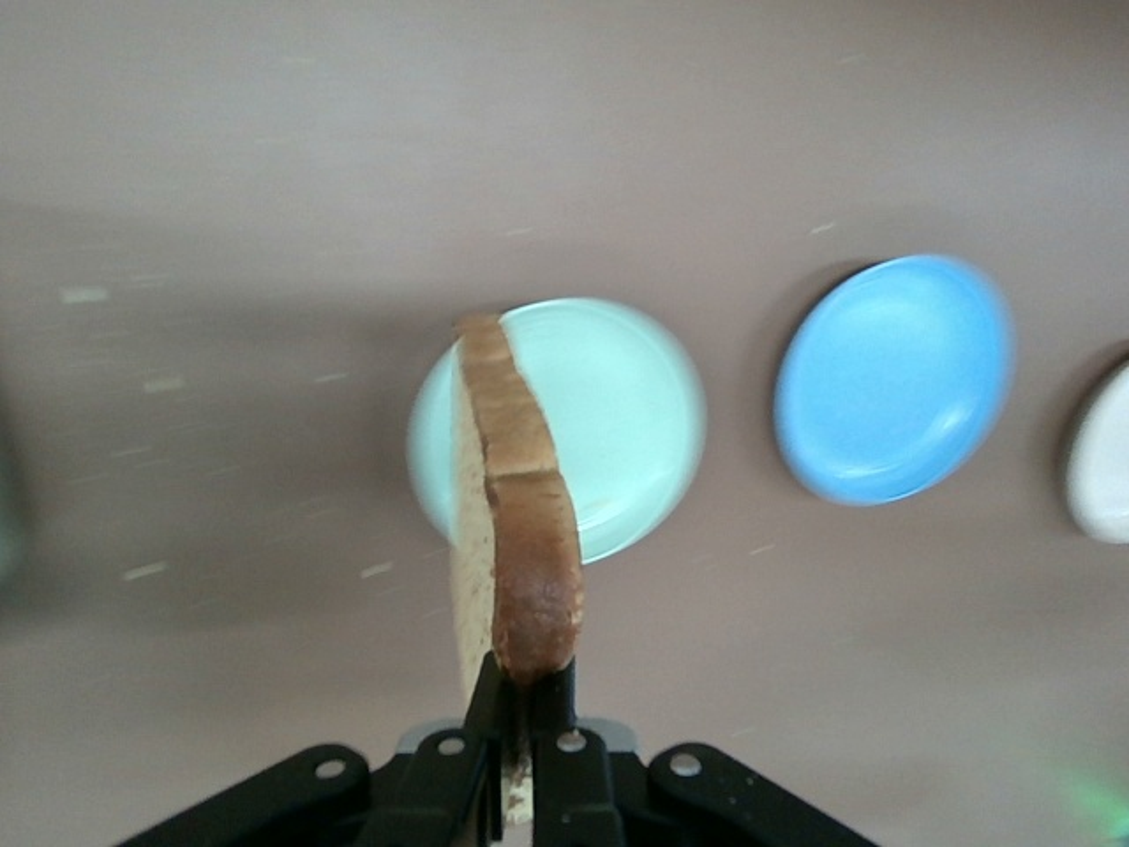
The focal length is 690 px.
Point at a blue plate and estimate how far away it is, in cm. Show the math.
Location: (895, 371)
Opposite edges: (893, 260), (893, 500)
Size in the image = 500 - 260 = 240 px
Real size: about 19.2 cm
Distance from the camera = focal length * real size / size in the image = 690 * 19.2 / 240 = 55.2 cm
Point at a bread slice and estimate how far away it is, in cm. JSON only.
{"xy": [515, 551], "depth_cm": 13.9}
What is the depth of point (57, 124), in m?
0.382
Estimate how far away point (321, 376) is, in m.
0.456
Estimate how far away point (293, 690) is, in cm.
52.4
